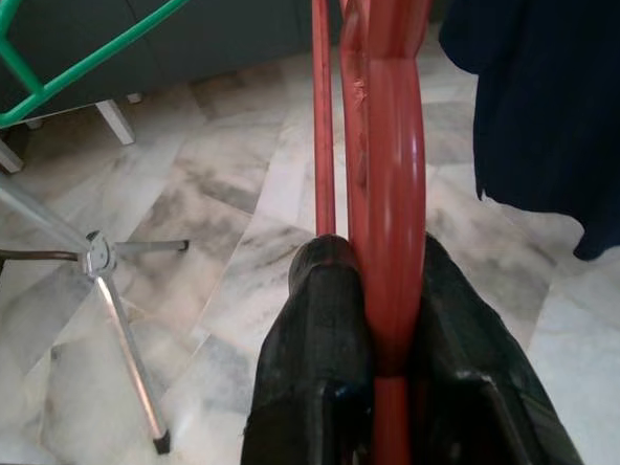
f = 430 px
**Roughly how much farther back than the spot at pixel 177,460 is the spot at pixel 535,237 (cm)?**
14.1 centimeters

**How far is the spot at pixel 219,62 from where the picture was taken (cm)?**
105.6 centimeters

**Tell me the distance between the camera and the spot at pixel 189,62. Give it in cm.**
104.5 centimeters

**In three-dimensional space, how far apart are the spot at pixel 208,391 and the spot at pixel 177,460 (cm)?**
12.4 centimeters

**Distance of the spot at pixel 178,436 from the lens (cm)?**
77.6 centimeters

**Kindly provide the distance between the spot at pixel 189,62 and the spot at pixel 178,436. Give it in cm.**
84.9 centimeters

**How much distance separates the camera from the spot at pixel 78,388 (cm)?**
86.3 centimeters

